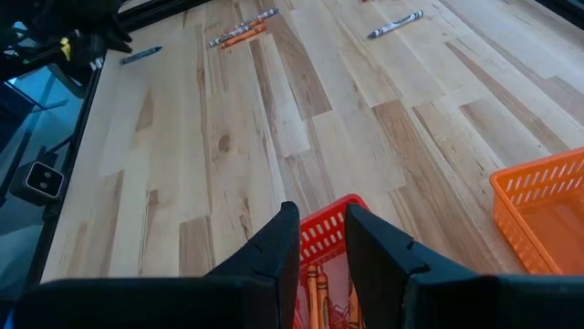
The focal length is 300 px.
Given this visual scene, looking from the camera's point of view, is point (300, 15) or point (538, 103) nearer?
point (538, 103)

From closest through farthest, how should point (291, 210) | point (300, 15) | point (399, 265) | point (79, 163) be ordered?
1. point (399, 265)
2. point (291, 210)
3. point (79, 163)
4. point (300, 15)

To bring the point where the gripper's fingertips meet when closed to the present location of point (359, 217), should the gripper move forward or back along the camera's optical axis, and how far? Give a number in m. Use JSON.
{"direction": "back", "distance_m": 0.019}

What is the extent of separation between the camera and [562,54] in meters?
0.35

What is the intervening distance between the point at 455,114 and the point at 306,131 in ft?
0.58

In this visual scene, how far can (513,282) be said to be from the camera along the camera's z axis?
0.115 feet

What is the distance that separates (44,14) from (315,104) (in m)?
0.44

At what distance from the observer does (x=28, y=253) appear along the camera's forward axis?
0.38 meters

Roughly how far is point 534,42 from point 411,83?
0.16 m

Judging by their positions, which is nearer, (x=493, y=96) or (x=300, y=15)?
(x=493, y=96)

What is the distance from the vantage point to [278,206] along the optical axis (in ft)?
1.08

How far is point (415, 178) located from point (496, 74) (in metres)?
0.18

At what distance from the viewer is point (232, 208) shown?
0.34 m

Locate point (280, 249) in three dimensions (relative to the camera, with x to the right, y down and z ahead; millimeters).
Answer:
(-4, 20, 69)

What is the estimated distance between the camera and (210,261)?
312mm

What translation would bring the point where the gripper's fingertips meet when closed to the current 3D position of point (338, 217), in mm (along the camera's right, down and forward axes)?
(24, 27, 147)

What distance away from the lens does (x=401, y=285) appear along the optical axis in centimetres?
6.1

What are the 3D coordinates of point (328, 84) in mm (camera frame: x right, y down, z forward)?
(43, -112, 416)

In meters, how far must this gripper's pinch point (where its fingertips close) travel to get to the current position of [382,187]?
0.22

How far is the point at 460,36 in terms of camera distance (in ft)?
1.34

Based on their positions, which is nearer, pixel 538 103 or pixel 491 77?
pixel 538 103

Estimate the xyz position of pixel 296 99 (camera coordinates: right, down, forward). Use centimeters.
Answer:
(-0.3, -9.2, 41.6)

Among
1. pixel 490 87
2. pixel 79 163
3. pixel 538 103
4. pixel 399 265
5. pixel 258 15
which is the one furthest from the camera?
pixel 258 15

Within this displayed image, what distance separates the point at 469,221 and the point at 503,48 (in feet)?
0.82

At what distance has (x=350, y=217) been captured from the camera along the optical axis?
9.3 centimetres

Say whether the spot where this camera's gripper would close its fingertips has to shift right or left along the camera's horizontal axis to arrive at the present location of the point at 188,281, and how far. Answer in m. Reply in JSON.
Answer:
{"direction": "left", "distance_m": 0.024}

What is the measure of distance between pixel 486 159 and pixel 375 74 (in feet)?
0.59
